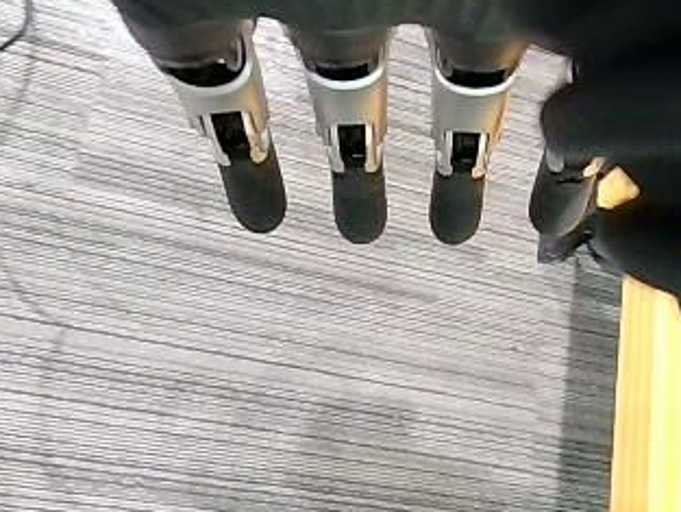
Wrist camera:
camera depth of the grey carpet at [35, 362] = 58.3 centimetres
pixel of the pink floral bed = pink floral bed not visible
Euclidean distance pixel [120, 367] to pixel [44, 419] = 7.1 centimetres
